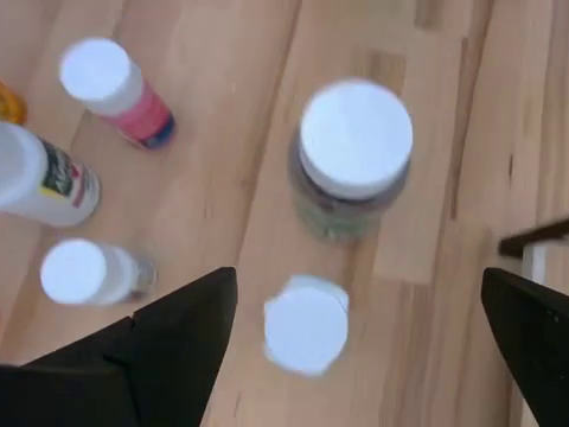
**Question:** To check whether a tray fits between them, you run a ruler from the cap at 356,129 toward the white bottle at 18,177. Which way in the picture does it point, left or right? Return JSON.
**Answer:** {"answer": "left"}

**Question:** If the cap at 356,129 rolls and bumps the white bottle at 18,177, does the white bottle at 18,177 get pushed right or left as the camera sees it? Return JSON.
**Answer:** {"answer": "left"}

